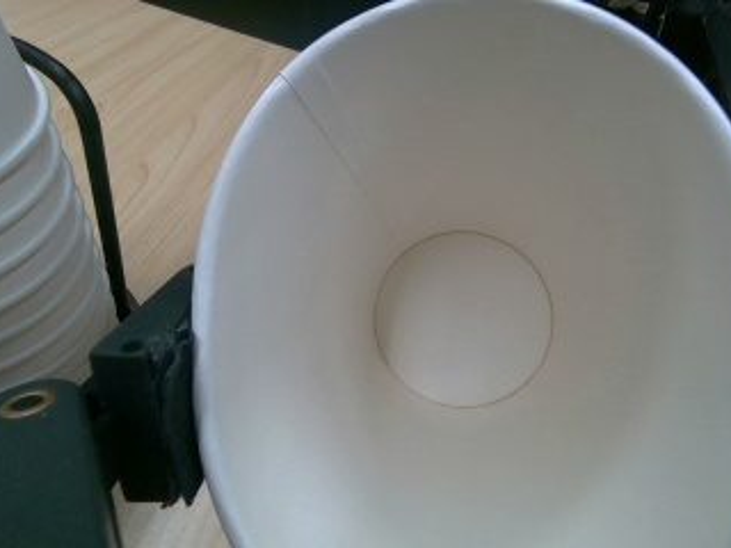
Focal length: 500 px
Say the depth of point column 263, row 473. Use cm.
About 7.7cm from the camera.
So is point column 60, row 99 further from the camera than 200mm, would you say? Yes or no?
Yes.
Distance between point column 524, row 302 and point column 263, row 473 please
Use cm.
Straight line: 7.7cm.
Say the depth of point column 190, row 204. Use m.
Its depth is about 0.313m.
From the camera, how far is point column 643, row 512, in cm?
7.0cm.
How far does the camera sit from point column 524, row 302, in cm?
Maybe 12.4cm.
